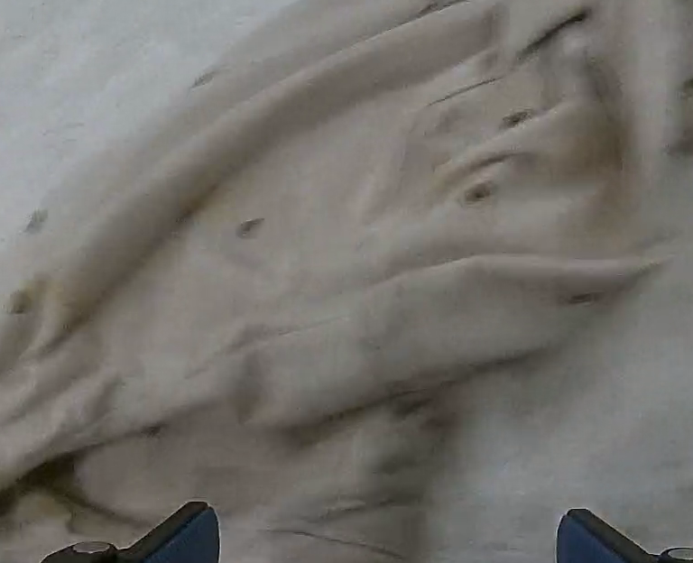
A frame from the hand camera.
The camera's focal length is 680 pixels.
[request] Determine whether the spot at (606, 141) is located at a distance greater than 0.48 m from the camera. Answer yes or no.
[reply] no
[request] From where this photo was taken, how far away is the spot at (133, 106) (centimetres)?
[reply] Somewhere near 32.4 cm.
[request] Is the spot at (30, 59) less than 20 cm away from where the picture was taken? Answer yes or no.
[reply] no
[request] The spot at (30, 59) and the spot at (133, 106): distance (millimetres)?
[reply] Close to 141 mm.
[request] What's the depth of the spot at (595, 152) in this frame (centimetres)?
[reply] It's 20.1 cm away.
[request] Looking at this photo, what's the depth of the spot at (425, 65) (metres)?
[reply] Approximately 0.233 m.
